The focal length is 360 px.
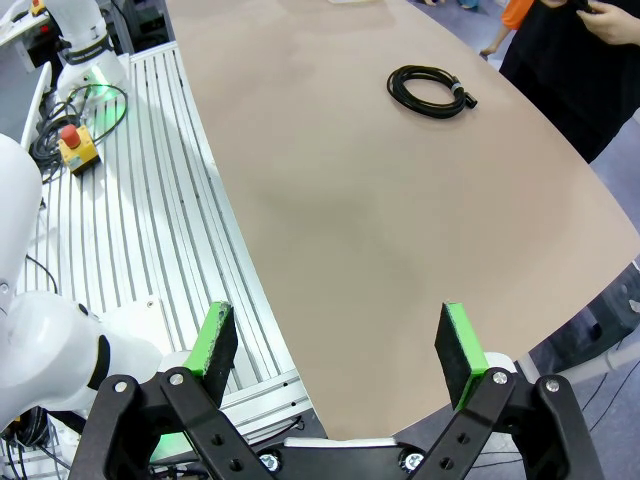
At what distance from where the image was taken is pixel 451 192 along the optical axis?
0.46 meters

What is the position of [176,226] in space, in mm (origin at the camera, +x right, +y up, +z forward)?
(-251, 40, 595)

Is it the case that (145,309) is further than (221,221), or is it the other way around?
(221,221)

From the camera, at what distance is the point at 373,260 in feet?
1.35

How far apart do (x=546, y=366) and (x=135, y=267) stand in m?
1.40

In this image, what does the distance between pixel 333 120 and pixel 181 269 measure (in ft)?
1.10

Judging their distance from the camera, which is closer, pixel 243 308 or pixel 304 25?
pixel 243 308

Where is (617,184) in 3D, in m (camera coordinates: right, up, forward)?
(1.889, 0.415, 1.722)

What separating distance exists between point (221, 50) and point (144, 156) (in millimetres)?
269

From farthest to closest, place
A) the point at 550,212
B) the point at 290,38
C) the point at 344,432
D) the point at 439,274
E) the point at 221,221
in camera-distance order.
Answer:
the point at 290,38
the point at 221,221
the point at 550,212
the point at 439,274
the point at 344,432

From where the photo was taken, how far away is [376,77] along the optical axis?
586 millimetres

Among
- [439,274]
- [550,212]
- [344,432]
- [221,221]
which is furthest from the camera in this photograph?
[221,221]

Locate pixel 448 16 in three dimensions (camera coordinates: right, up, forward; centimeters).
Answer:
(114.3, 209.0, 263.0)

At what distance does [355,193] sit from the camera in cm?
45.6

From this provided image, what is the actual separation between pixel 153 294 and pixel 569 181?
0.70 meters

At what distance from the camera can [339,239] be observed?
1.387 feet

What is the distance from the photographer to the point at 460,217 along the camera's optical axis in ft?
1.46

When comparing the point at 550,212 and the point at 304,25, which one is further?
the point at 304,25

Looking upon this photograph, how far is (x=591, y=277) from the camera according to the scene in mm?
407

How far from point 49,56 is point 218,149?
217.8cm

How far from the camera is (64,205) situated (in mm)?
618

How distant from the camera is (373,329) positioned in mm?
372

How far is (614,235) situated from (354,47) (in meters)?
0.58
